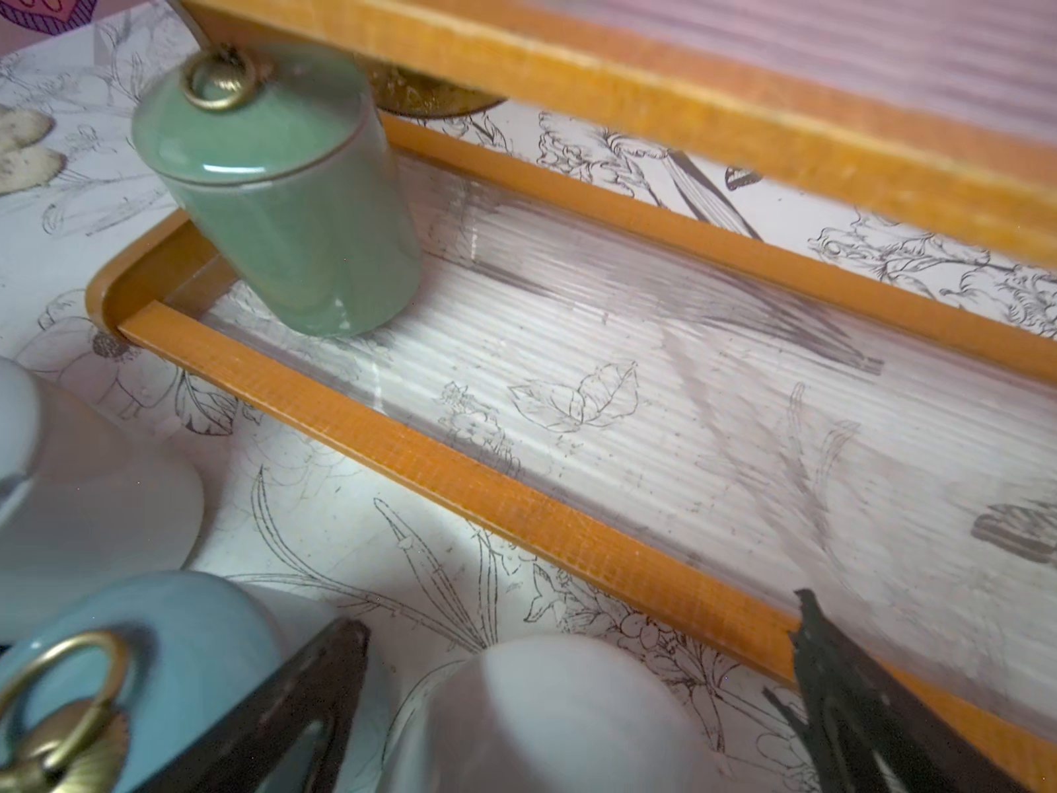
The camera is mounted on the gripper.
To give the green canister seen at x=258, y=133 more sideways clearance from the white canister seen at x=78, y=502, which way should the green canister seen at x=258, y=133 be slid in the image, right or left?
Right.
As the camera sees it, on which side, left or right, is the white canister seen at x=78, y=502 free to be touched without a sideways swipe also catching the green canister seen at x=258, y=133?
Left.
